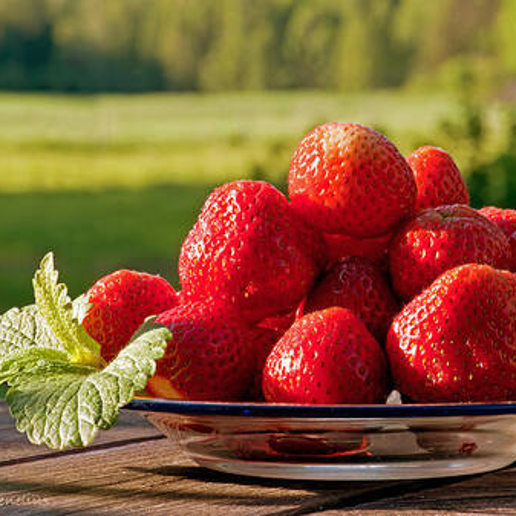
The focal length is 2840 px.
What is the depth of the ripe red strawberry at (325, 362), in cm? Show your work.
Endpoints: (261, 374), (388, 375)
True size ≈ 3.7 cm
Size in the image = √((388 − 261)² + (375 − 374)²) = 127 px
Distance from the camera = focal length × true size ÷ size in the image = 2840 × 3.7 ÷ 127 = 82.7 cm
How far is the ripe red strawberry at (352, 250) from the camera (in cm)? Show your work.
Endpoints: (325, 249), (387, 250)
True size ≈ 1.9 cm
Size in the image = √((387 − 325)² + (250 − 249)²) = 62 px
Distance from the camera = focal length × true size ÷ size in the image = 2840 × 1.9 ÷ 62 = 87.0 cm
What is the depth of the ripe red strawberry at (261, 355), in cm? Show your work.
Endpoints: (271, 328), (252, 400)
True size ≈ 2.2 cm
Size in the image = √((271 − 252)² + (400 − 328)²) = 74 px
Distance from the camera = focal length × true size ÷ size in the image = 2840 × 2.2 ÷ 74 = 84.4 cm
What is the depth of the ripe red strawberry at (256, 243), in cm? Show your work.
Endpoints: (255, 180), (255, 322)
True size ≈ 4.3 cm
Size in the image = 322 − 180 = 142 px
Distance from the camera = focal length × true size ÷ size in the image = 2840 × 4.3 ÷ 142 = 86.0 cm
